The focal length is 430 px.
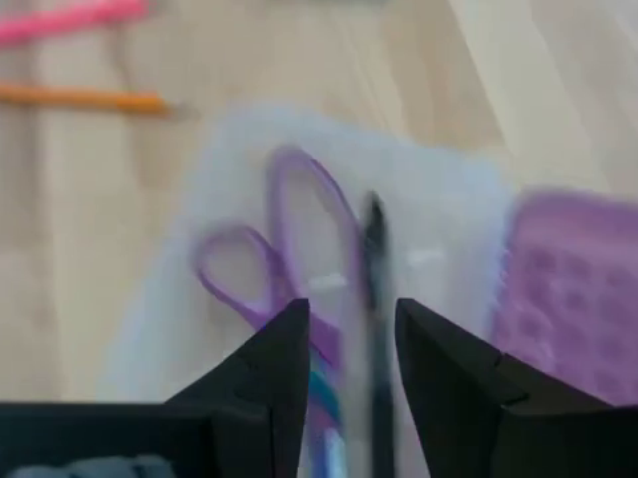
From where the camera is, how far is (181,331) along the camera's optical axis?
195 millimetres

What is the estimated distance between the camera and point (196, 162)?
0.218 metres

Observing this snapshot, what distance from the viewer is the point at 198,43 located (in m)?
0.238

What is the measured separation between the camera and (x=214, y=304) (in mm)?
198

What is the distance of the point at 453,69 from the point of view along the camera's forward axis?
0.242 meters

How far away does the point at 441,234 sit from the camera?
215 mm

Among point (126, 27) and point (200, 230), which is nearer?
point (200, 230)

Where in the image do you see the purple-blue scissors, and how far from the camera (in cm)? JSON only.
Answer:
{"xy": [283, 252], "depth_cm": 20.1}

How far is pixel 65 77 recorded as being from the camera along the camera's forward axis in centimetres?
22.7

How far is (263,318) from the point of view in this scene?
19.6 centimetres

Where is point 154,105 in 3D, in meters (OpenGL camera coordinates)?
(-0.086, 0.070, -0.222)

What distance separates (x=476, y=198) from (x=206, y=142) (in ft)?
0.465

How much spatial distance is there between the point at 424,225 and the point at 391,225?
0.66 inches

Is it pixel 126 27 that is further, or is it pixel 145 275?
pixel 126 27

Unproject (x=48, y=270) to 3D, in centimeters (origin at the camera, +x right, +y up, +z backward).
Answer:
(-12.8, -1.5, -19.9)

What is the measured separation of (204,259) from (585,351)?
17.7 centimetres

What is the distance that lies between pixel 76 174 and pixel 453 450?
0.213 m

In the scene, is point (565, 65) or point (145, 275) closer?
point (145, 275)

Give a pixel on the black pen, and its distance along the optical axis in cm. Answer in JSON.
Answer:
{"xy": [375, 284], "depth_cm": 19.8}
